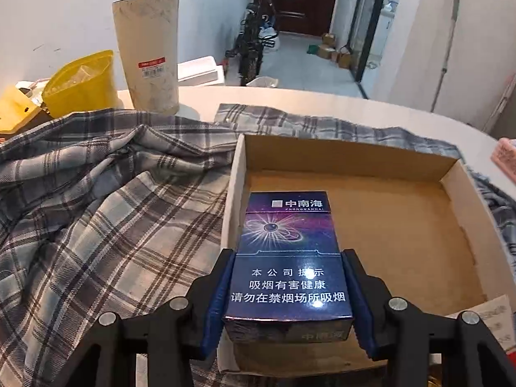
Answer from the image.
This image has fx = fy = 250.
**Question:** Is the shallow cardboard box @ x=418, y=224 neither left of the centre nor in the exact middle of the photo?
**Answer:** yes

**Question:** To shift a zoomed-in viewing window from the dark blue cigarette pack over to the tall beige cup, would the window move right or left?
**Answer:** left

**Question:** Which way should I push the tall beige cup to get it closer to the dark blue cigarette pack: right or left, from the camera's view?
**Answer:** right

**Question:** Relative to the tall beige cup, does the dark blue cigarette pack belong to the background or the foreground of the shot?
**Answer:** the foreground

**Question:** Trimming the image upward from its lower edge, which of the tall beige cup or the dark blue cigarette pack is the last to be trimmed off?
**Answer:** the tall beige cup

